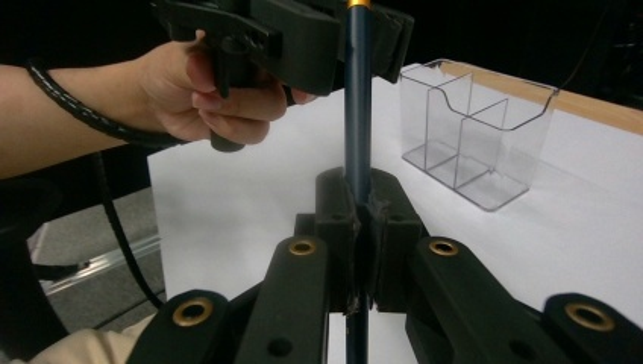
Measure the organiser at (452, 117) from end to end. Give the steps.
Physical size ≈ 13.0 cm
Edge pixels: (402, 117), (539, 153)
Size in pixels = √((539 − 402)² + (153 − 117)²) = 142 px
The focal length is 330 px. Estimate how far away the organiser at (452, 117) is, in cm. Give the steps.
Depth = focal length × physical size / size in pixels = 330 × 13.0 / 142 = 30.2 cm
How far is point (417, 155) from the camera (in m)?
0.361
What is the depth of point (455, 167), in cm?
31.4
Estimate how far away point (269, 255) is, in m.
0.303
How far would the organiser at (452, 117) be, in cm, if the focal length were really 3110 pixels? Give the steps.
Depth = focal length × physical size / size in pixels = 3110 × 13.0 / 142 = 284.7 cm
